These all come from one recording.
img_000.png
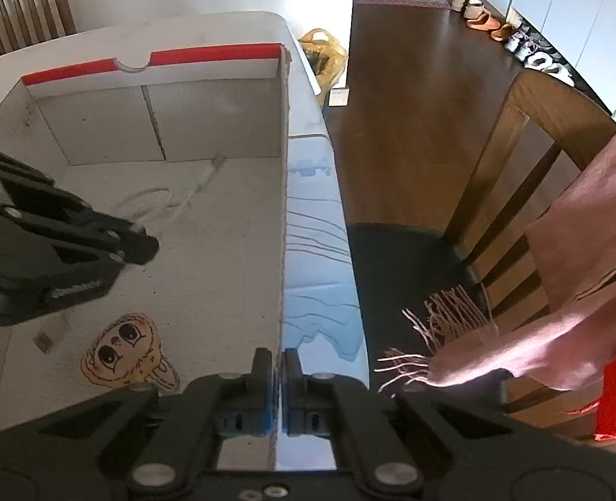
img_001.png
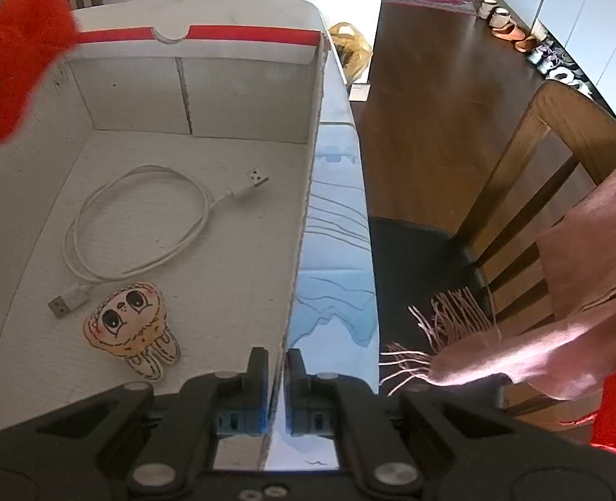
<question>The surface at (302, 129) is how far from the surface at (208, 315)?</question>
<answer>16.2 centimetres</answer>
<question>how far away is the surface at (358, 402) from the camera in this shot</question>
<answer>8.5 centimetres</answer>
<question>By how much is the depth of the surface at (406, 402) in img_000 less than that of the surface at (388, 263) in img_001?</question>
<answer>58.3 centimetres</answer>
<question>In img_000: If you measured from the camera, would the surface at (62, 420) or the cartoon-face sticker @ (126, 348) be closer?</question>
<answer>The surface at (62, 420)</answer>
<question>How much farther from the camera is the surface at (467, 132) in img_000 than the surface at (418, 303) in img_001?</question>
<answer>87.9 centimetres</answer>
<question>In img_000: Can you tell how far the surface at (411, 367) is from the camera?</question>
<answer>56.7 centimetres</answer>
